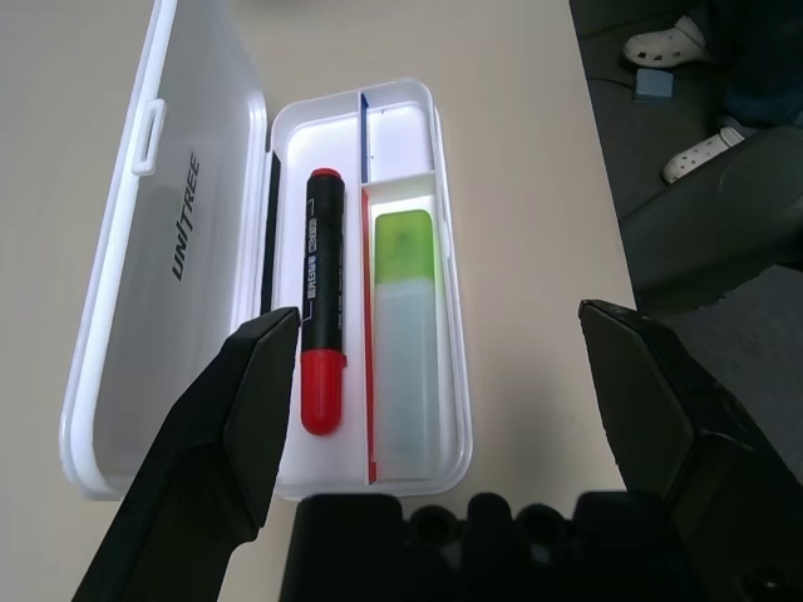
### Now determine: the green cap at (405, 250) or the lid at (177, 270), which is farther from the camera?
green cap

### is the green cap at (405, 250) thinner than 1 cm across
No

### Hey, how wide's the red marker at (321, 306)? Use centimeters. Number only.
1.7

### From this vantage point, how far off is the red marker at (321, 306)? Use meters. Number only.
0.214

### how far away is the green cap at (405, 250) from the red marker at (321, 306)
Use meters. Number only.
0.046

